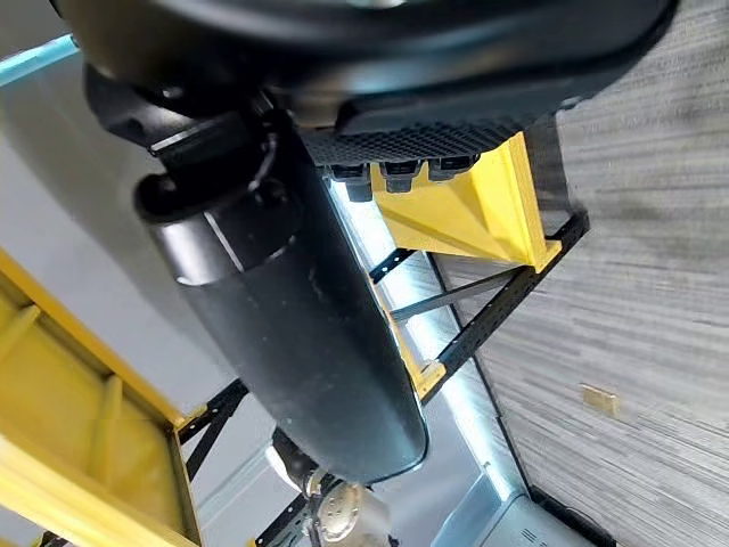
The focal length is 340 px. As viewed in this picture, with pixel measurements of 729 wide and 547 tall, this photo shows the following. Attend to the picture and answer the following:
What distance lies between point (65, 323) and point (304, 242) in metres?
0.853

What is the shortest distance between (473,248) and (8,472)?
846mm

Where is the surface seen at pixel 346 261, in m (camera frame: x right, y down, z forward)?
(-0.003, -0.005, 0.072)

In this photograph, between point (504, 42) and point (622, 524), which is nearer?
point (504, 42)

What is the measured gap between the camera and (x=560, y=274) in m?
0.953

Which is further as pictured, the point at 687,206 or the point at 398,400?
the point at 687,206

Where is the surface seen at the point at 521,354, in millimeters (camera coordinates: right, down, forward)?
(613, 272, 1319)

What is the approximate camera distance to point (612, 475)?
1.320 m

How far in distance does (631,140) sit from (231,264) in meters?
0.835

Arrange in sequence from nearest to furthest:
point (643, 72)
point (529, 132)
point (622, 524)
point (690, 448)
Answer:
1. point (643, 72)
2. point (529, 132)
3. point (690, 448)
4. point (622, 524)

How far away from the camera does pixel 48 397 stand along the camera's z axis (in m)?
0.511

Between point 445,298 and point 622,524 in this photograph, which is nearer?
point 445,298

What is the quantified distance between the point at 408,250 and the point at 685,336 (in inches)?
27.70

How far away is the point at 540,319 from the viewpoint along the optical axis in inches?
44.22

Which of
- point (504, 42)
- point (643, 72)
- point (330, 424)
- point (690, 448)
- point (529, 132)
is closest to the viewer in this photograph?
point (504, 42)

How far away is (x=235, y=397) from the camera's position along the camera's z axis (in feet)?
2.753

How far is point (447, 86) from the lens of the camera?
54mm

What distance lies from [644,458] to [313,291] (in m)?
1.537

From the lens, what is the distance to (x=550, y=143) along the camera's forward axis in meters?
0.766

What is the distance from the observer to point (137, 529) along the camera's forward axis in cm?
40.2

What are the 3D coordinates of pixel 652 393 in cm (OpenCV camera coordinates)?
(80.9, 30.5, 94.9)

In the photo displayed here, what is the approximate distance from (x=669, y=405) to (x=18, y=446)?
1.330m

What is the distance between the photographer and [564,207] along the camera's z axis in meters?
0.833
